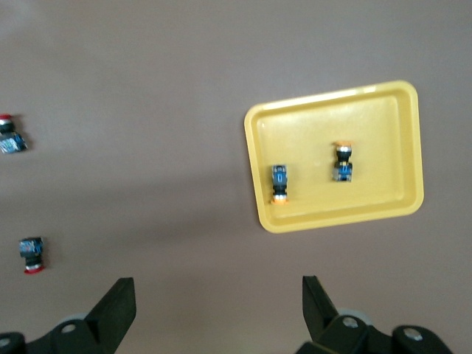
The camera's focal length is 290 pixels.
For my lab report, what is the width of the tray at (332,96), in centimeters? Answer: Best guess: 33.8cm.
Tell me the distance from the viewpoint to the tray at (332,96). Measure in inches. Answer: That's 21.8in.
